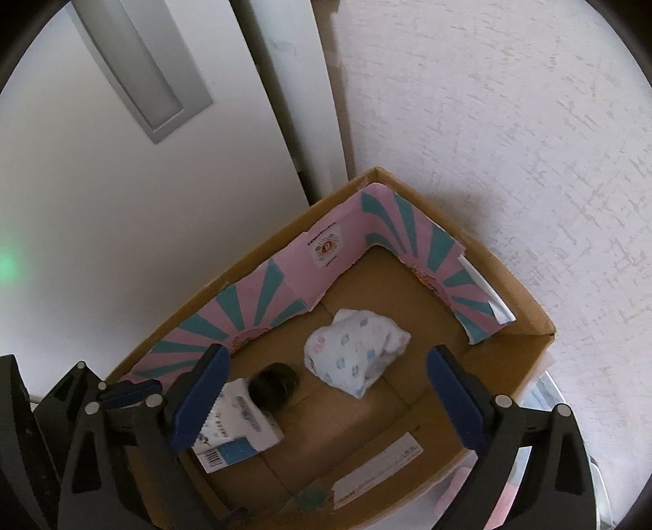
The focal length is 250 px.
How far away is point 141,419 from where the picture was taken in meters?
0.051

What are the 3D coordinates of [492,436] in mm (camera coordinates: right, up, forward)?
(48, -47, 48)

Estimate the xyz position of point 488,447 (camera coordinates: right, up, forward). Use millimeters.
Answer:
(45, -48, 45)

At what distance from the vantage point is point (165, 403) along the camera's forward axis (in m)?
0.062

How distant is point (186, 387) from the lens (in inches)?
2.76

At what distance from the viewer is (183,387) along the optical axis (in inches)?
2.75

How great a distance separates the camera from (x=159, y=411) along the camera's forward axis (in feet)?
0.190

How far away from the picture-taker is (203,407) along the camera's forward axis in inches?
2.86

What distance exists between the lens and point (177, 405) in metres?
0.061

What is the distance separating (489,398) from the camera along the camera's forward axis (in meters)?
0.063

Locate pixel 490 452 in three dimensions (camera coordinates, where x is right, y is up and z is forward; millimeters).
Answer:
(42, -46, 40)

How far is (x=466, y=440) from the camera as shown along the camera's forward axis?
0.197 ft
